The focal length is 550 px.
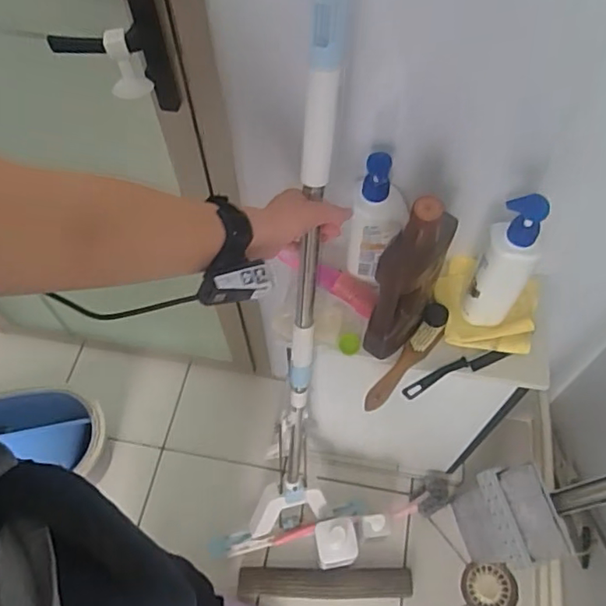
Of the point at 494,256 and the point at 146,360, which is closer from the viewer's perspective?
the point at 494,256

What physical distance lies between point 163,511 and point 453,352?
80.9cm

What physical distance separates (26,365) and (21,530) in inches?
46.83

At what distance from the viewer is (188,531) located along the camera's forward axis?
1223 millimetres

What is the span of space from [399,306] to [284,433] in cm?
37.5

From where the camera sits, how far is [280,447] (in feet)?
3.382

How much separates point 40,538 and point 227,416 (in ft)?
3.406

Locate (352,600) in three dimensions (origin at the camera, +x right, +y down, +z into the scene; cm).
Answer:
(10.4, 62.5, 116.4)

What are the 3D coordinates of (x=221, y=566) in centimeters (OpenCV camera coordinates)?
(-17.6, 57.1, 119.8)

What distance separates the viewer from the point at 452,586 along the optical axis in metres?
1.207

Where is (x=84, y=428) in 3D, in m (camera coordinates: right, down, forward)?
(-0.479, 0.274, 1.214)

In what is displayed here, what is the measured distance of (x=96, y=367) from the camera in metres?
1.498

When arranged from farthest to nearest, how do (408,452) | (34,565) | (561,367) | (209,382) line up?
1. (209,382)
2. (408,452)
3. (561,367)
4. (34,565)

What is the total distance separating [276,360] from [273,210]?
3.106 feet

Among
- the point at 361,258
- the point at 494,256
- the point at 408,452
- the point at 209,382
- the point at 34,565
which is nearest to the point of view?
the point at 34,565

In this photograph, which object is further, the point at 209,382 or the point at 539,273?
the point at 209,382

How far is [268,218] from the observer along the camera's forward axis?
1.866 ft

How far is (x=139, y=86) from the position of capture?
0.622 meters

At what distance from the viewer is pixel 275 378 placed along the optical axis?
4.903 feet

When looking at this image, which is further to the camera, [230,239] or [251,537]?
[251,537]

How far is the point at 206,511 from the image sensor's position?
1.264 metres

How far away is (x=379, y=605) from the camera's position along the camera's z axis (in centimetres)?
116.0

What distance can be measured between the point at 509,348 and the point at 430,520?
648 millimetres
